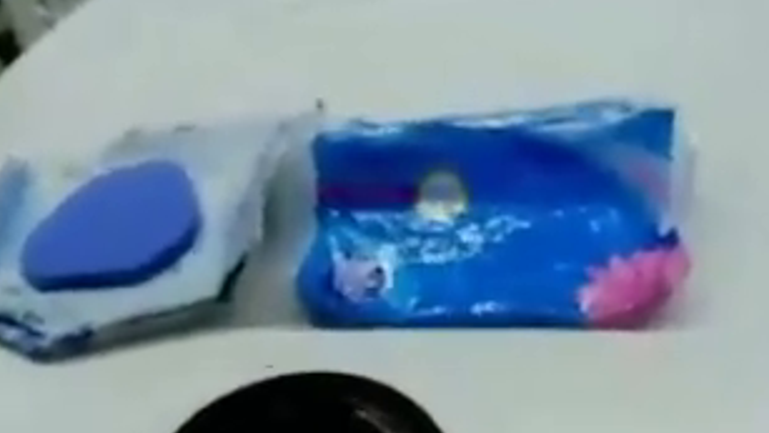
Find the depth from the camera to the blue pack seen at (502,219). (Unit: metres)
around 0.181 metres
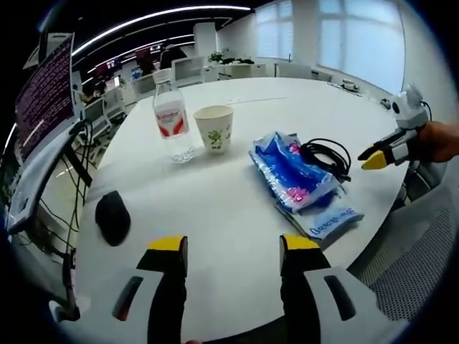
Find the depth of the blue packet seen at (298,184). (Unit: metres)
around 0.195 metres
